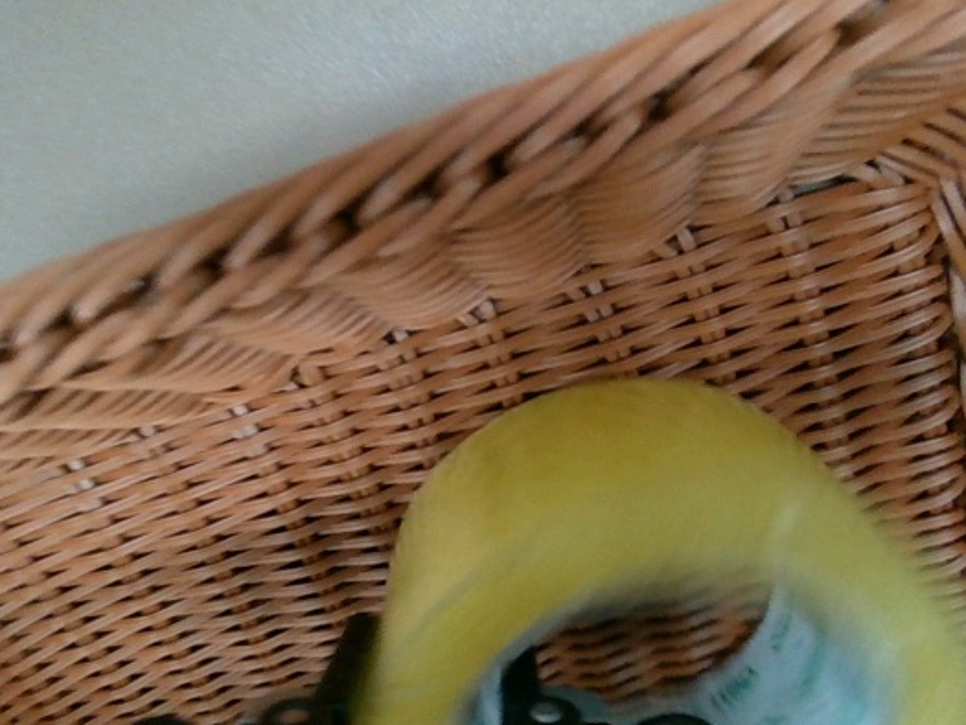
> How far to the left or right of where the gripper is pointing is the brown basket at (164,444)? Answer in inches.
From here, 2.6 inches to the left.
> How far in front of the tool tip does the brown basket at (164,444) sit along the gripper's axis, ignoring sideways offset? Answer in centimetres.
Close to 1.0 centimetres.
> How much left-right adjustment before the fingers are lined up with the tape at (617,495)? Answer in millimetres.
I'd say 34 millimetres to the right.
